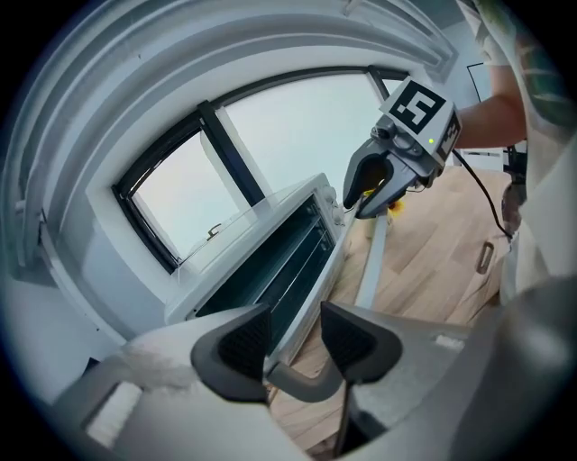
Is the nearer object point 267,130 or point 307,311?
point 307,311

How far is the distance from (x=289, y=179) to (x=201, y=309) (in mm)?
988

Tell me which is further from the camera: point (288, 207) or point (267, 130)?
point (267, 130)

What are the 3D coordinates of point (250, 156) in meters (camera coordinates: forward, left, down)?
(0.855, 0.292, -0.539)

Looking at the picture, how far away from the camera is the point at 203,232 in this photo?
953 millimetres

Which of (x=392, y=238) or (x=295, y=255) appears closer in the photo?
(x=295, y=255)

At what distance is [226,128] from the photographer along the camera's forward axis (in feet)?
2.41

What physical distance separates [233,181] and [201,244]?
0.55m

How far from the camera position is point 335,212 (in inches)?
13.81

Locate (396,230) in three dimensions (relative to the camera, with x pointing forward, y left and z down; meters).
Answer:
(0.400, -0.356, -0.011)

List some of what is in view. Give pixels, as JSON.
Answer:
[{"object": "small green light", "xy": [431, 140]}, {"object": "black cable", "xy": [479, 183]}]

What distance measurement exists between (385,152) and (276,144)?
0.93 m

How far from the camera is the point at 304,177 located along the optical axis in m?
1.00

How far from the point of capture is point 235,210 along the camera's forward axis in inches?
38.15

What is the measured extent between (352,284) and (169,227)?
125.0 cm

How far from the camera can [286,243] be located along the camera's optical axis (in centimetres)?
31.3

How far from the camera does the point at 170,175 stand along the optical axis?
742mm

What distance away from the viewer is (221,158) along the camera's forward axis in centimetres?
76.1
